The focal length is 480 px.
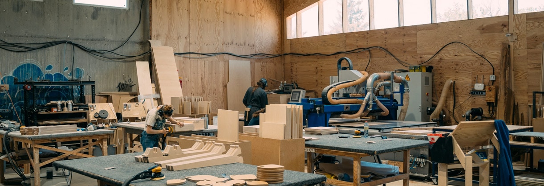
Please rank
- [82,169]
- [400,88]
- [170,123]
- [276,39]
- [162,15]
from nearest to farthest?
[82,169], [170,123], [400,88], [162,15], [276,39]

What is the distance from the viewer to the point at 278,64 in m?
12.0

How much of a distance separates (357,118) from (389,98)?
2.22 feet

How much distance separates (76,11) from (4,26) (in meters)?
1.27

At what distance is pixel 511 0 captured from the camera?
8.35 meters

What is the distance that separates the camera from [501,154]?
3836 mm

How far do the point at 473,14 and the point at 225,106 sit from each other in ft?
18.2

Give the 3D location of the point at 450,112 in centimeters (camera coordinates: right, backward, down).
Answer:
(341, -909, 37)

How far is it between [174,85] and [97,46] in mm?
1687

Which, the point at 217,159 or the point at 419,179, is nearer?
the point at 217,159

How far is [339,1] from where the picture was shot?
426 inches

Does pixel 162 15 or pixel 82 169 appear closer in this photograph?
pixel 82 169

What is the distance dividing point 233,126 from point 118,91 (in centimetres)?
591

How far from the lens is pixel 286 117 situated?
4.34 metres

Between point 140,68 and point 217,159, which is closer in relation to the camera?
point 217,159

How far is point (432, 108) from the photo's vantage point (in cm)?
892

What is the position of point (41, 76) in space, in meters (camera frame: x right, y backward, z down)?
(-4.22, -8.70, -0.30)

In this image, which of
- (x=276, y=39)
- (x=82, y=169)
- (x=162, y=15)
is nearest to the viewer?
(x=82, y=169)

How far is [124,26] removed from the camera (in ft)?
31.7

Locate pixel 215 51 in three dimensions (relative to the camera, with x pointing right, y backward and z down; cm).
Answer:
(-128, -1074, -92)

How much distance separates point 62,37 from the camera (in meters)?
8.94

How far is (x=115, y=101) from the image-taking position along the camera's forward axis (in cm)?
896

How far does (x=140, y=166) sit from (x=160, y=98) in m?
5.67
